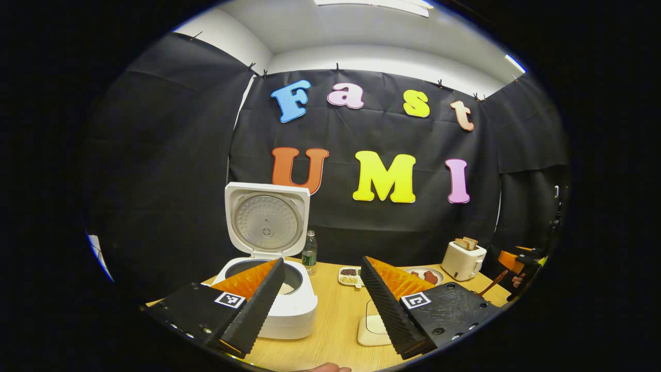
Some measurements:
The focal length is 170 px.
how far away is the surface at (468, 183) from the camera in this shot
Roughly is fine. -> Approx. 68 centimetres.
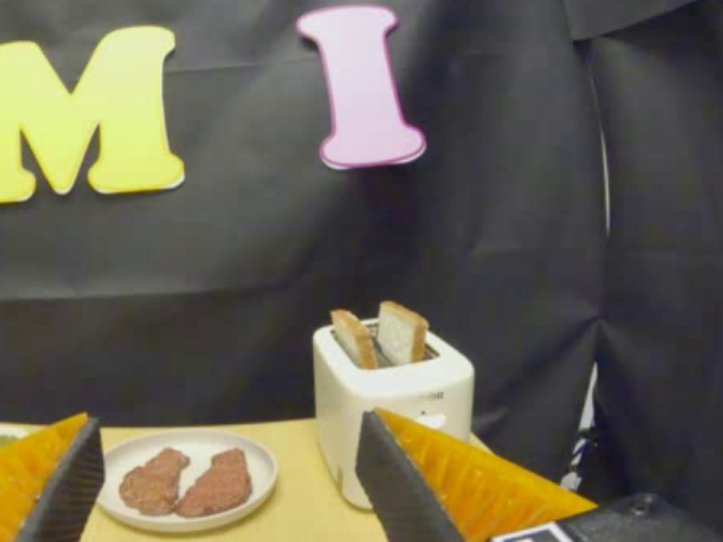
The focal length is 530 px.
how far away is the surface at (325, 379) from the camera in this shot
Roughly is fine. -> Approx. 55 centimetres.
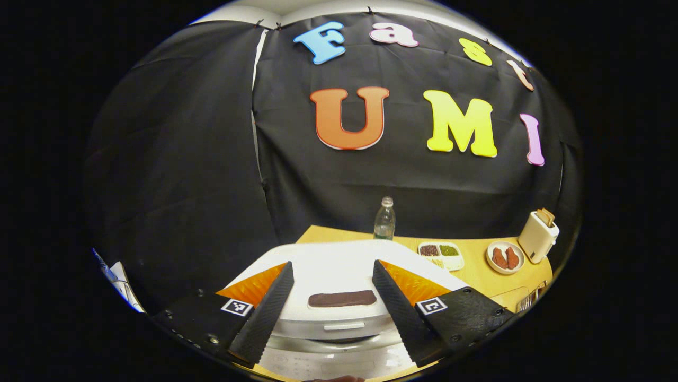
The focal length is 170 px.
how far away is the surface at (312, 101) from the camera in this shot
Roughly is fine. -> Approx. 59 centimetres.
